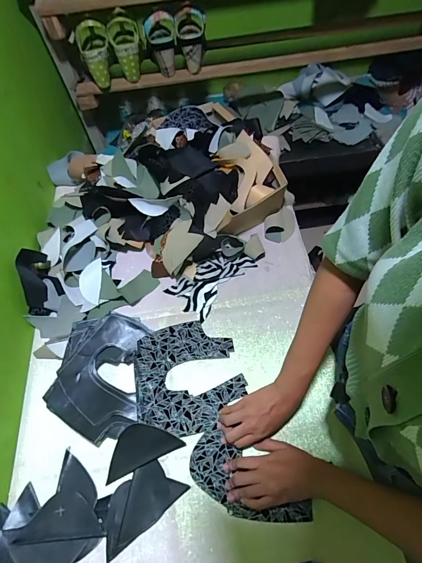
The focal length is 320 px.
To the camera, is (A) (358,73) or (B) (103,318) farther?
(A) (358,73)

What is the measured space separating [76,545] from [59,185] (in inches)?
31.05

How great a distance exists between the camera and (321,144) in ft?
3.599

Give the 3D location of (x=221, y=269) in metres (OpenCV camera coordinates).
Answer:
(0.024, -0.027, 0.722)

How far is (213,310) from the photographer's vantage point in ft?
2.239

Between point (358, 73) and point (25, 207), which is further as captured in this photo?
point (358, 73)

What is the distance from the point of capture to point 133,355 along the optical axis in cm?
62.1

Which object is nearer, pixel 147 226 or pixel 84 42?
pixel 147 226

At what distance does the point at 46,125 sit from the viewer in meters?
1.146

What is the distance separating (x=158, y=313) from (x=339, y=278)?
1.287 ft

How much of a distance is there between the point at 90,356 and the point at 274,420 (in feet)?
1.168

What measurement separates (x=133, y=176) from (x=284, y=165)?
553 mm

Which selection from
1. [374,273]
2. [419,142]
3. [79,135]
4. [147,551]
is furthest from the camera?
[79,135]

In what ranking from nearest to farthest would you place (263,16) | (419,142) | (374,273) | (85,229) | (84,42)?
(419,142), (374,273), (85,229), (84,42), (263,16)

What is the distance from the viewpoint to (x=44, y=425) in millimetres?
587

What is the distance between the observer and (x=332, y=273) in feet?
1.400

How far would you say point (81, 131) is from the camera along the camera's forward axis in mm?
1242

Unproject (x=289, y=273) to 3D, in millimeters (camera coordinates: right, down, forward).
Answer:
(176, -19, 715)

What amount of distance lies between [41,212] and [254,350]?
24.50 inches

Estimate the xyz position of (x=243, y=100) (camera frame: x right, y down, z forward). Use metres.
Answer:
(0.115, -0.651, 1.154)

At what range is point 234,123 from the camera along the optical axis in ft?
2.525

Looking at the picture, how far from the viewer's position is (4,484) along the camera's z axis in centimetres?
53.2

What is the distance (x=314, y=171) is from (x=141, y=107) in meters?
0.726
